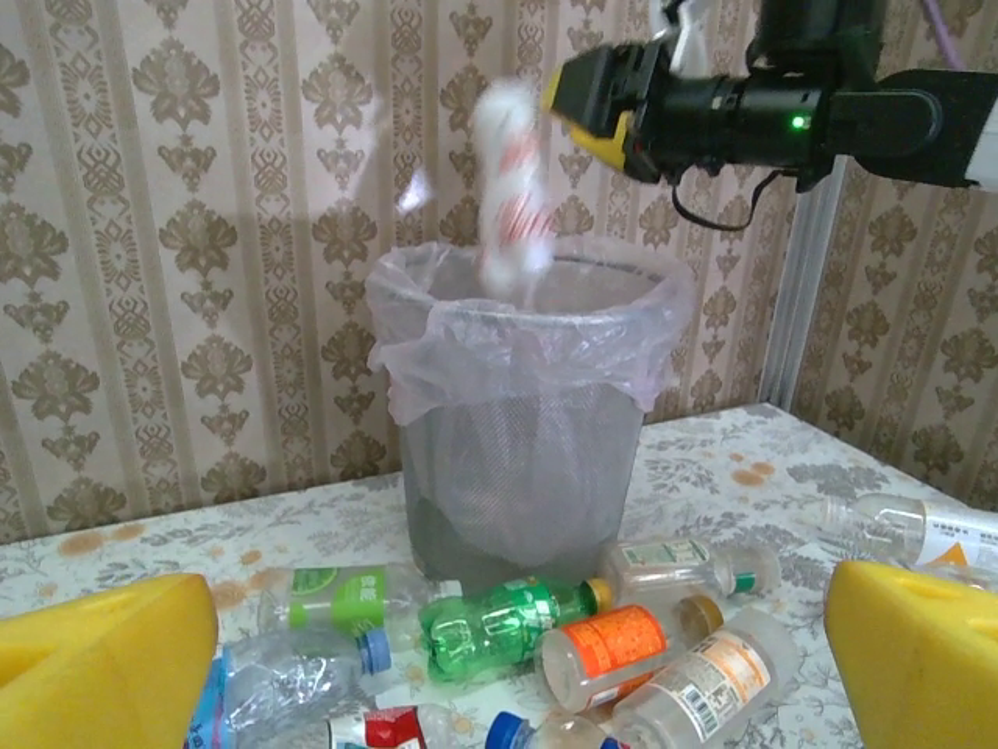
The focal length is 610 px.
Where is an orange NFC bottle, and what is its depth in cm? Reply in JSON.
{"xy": [590, 662], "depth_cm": 42.2}
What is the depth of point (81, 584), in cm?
55.0
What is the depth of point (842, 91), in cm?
35.4
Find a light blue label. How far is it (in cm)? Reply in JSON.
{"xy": [212, 726], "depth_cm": 38.0}
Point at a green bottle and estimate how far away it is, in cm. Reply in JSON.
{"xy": [484, 632], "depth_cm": 46.0}
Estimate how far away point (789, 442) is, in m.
0.873
